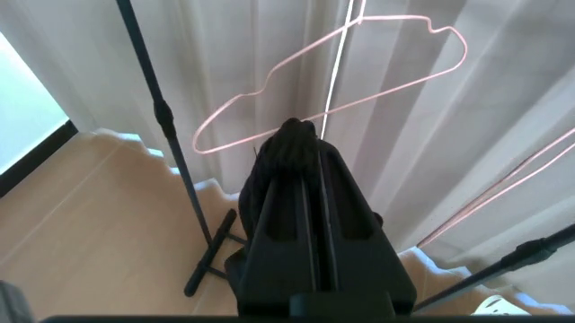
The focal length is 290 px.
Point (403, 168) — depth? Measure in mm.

892 mm

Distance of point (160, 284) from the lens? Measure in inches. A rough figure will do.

47 in

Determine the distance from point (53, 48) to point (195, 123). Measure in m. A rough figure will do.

0.63 m

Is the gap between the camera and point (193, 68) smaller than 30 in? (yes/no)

No

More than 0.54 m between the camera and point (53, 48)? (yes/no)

Yes

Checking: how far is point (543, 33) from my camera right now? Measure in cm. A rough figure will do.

50 cm

